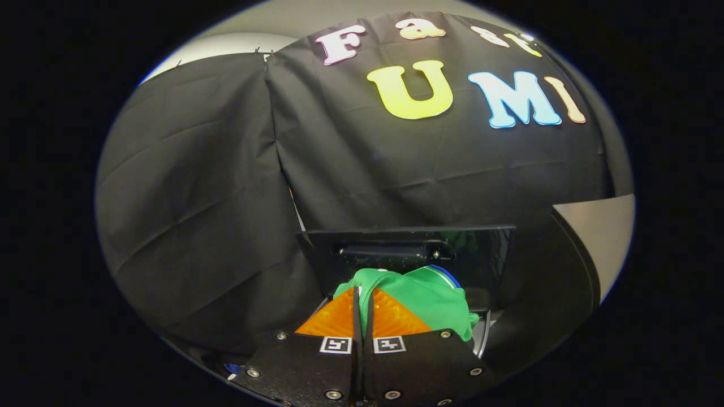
(1) farther from camera: the surface at (471, 99) or the surface at (263, 144)?
Solution: The surface at (263, 144)
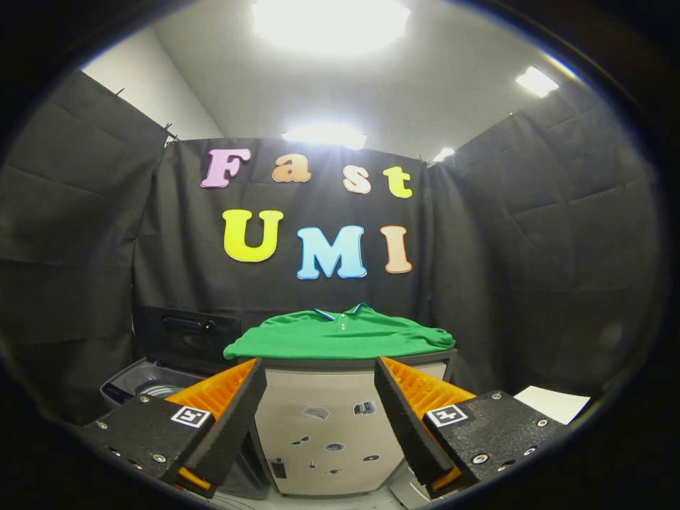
(2) farther from camera: the surface at (467, 229) or the green polo shirt located at (341, 334)?
Solution: The surface at (467, 229)
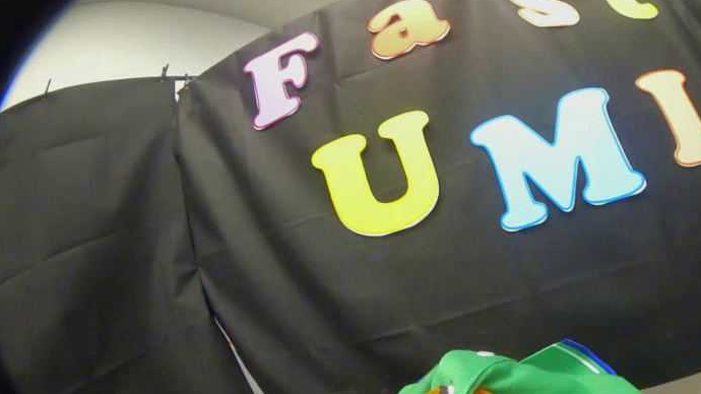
(3) farther from camera: the surface at (570, 258) or the surface at (461, 255)?
Solution: The surface at (461, 255)
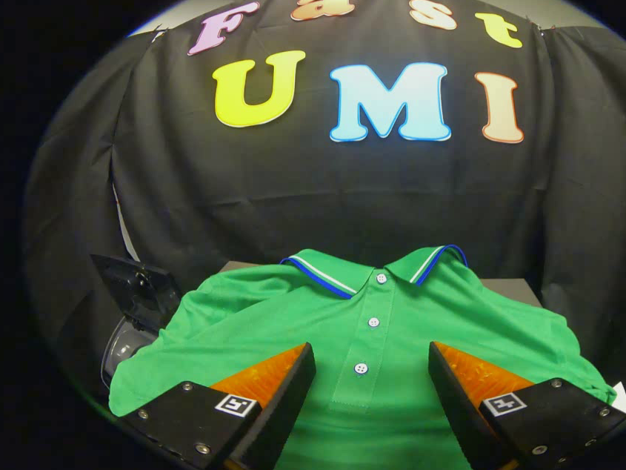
(4) farther from camera: the surface at (424, 376) or the surface at (221, 117)?
Solution: The surface at (221, 117)
